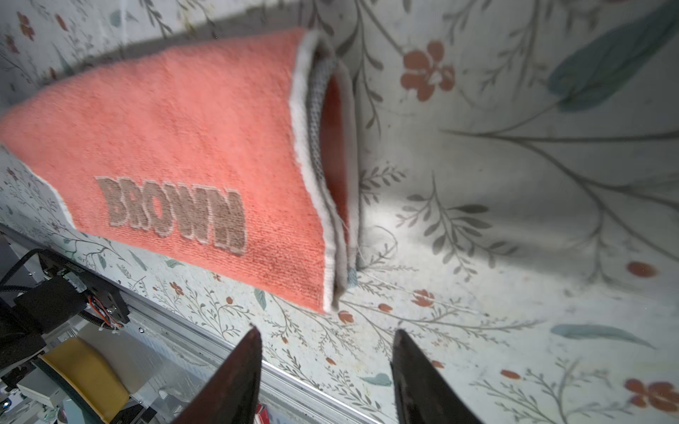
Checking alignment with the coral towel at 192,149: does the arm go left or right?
left
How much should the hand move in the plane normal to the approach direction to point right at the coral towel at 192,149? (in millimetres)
left by 69, then up by 56
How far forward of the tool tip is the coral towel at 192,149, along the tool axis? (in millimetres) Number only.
63
